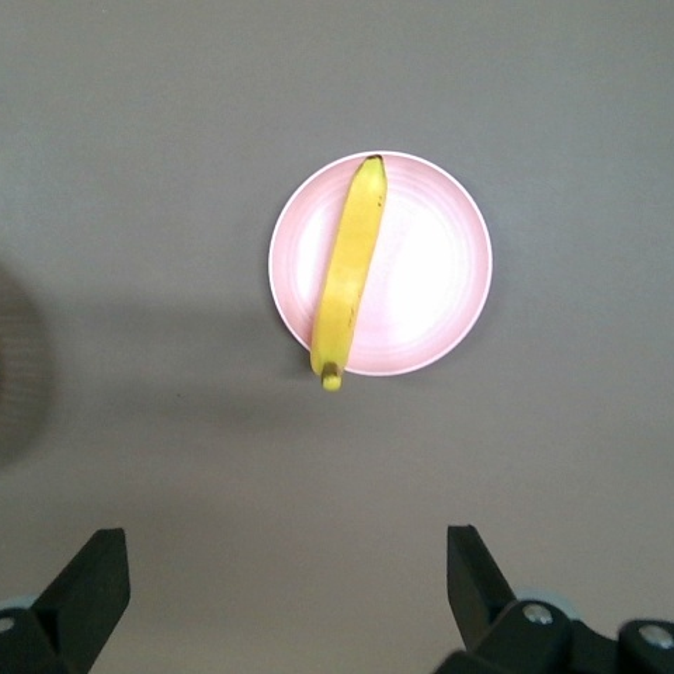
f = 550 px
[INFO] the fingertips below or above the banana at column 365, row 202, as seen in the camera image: below
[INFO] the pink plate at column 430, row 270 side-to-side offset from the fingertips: right: 11.2 centimeters
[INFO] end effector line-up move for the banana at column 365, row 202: right: 4.9 centimeters, up: 13.9 centimeters
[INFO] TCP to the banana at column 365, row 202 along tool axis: 30.7 centimeters
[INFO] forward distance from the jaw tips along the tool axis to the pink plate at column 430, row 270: 34.3 centimeters
